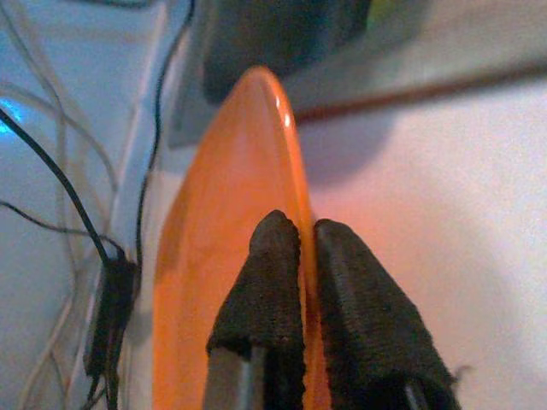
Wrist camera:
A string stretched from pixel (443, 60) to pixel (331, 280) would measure 0.082 m.
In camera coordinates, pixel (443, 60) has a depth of 0.109 m.
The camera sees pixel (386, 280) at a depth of 0.071 m.
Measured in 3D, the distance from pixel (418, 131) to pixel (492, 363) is 0.069 m.
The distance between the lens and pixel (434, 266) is 0.100 m.
